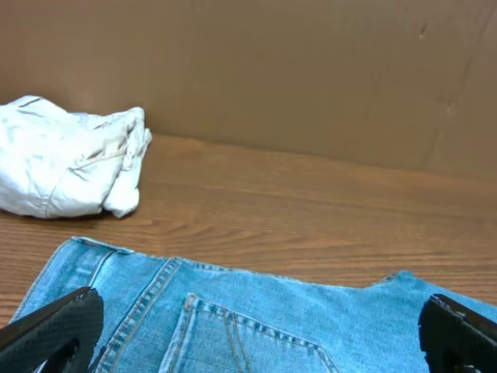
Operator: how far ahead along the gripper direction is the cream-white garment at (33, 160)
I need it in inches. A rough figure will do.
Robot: About 10 in
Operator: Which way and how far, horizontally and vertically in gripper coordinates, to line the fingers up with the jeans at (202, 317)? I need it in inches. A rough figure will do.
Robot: Left: 2 in, down: 6 in
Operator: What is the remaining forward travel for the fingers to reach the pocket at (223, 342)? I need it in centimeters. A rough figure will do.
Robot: About 11 cm
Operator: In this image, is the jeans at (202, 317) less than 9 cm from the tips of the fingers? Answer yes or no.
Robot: No
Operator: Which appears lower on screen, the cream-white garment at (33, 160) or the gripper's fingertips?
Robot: The gripper's fingertips
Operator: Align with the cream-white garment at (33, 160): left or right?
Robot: Left
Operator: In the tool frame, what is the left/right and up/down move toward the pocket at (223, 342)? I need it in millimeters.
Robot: Left: 32 mm, down: 145 mm
